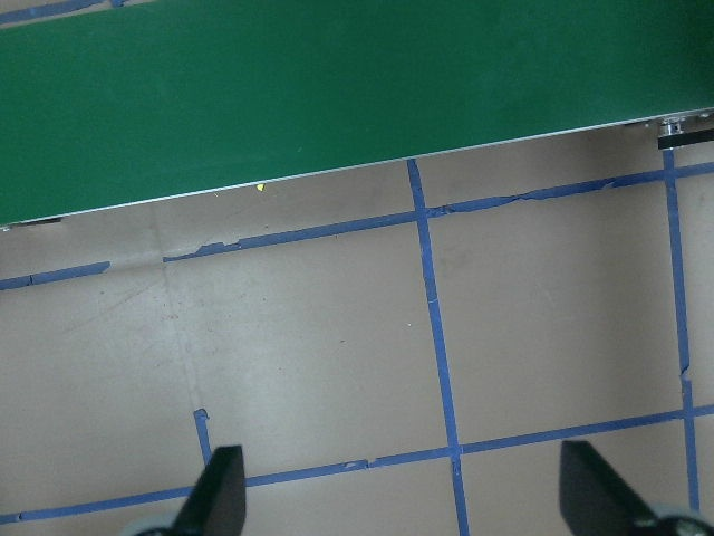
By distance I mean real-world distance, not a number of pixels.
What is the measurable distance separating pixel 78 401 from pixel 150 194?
24.6cm

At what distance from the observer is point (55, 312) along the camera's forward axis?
503 millimetres

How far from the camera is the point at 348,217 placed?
49.3 centimetres

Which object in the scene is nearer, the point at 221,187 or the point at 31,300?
the point at 221,187

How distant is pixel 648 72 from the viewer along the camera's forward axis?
409 mm

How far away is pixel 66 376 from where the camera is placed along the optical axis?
51.1 cm

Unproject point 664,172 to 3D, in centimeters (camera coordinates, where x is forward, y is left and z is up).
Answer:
(48.9, -28.8, 9.0)

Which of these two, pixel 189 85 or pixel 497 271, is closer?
pixel 189 85

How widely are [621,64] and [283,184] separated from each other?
303 mm

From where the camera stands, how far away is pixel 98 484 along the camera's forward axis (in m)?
0.526

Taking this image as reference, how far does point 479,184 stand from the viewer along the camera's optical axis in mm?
490

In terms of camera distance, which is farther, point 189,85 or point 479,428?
point 479,428

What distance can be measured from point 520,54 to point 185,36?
262mm

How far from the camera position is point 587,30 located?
405mm

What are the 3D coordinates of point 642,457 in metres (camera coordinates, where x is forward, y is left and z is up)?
(0.526, -0.287, -0.194)

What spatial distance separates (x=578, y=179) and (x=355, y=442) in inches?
13.30

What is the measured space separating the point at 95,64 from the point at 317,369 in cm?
32.6

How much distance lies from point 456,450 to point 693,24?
1.410ft

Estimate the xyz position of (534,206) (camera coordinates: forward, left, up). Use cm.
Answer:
(49.2, -16.5, 5.8)

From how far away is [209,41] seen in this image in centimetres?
40.0

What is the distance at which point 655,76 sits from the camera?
1.342ft
